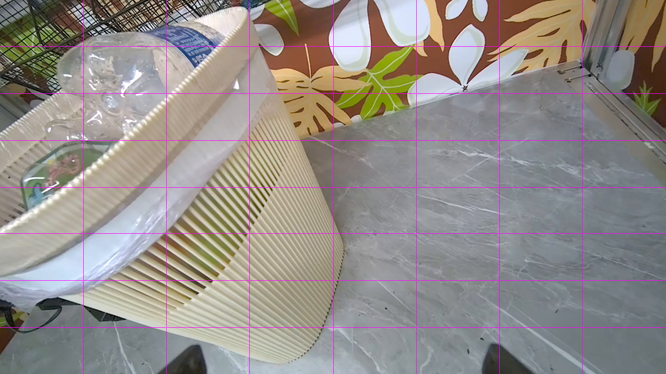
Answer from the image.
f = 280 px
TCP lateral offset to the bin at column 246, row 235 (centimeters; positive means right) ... -7.1
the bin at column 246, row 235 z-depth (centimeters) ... 21.5
